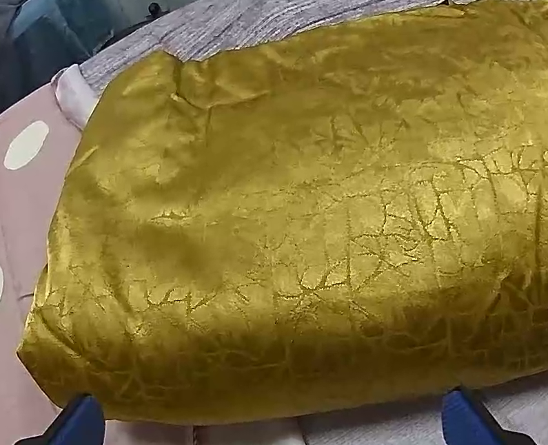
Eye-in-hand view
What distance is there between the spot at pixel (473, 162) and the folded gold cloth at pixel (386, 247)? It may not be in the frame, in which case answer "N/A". 0.060 m
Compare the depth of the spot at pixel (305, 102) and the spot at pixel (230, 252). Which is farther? The spot at pixel (305, 102)
